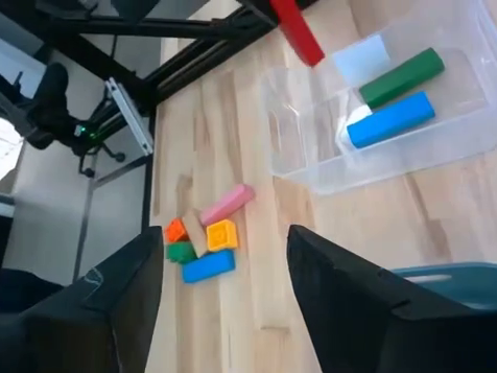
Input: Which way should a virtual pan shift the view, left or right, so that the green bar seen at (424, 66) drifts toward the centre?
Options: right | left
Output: right
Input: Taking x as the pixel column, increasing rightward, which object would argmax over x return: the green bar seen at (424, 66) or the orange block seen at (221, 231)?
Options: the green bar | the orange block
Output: the green bar
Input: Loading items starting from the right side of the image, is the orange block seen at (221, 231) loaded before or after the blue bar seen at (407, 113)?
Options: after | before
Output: after
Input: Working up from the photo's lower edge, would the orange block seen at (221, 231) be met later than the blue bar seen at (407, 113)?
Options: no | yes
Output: no
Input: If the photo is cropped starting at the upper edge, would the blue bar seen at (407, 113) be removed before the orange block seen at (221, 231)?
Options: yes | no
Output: yes
